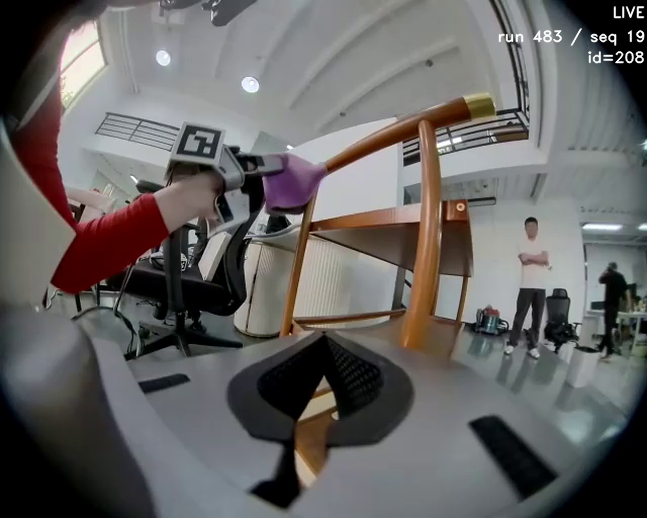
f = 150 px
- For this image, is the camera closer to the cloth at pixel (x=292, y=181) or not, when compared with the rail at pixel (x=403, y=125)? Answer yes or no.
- No.
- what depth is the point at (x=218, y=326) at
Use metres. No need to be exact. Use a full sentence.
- The image puts the point at (x=218, y=326) at a depth of 1.01 m.
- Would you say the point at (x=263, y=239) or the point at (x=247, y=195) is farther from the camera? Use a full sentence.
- Of the point at (x=263, y=239) and the point at (x=247, y=195), the camera is farther from the point at (x=263, y=239).
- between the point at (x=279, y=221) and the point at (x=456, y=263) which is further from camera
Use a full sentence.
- Comparing how far the point at (x=279, y=221) and the point at (x=456, y=263) are from the camera, the farther is the point at (x=279, y=221).
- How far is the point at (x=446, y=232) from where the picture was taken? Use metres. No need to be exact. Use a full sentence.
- The depth at the point at (x=446, y=232) is 0.14 m.
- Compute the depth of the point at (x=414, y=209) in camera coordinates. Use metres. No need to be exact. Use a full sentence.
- The range from the camera to the point at (x=414, y=209) is 0.14 m.
